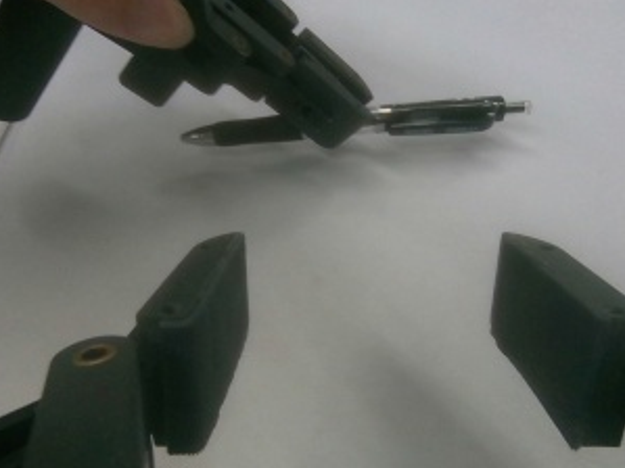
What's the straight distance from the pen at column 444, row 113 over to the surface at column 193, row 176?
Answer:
~5 inches
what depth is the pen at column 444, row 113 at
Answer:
~8 inches
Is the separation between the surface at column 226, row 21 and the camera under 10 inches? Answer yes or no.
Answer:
yes
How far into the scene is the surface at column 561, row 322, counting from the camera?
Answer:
~3 inches
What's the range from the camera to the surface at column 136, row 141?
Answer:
~9 inches
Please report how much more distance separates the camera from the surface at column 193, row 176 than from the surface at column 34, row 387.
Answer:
~2 inches
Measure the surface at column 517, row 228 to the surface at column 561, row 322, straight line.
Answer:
~4 inches
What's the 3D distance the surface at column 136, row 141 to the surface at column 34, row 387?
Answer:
~5 inches
